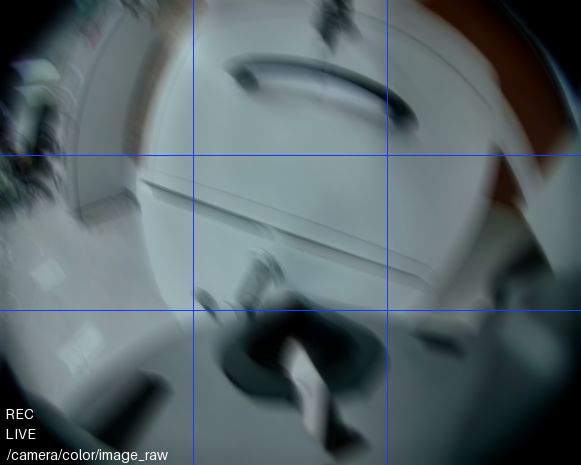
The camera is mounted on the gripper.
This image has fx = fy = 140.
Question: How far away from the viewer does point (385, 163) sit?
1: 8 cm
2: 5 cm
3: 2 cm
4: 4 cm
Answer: 1

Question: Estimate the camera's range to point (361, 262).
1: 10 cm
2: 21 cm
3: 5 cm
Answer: 1

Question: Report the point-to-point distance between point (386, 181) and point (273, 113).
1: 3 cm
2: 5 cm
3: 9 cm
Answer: 3

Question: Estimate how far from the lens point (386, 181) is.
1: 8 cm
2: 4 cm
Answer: 1

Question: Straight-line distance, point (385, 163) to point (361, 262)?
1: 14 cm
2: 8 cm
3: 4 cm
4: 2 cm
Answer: 2

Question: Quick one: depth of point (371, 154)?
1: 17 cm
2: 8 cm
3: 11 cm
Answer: 2

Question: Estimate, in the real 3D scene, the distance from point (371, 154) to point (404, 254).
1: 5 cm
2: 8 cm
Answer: 2

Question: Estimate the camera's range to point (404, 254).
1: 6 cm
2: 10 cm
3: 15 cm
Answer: 2

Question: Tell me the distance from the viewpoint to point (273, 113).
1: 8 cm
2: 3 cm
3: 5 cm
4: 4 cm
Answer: 1

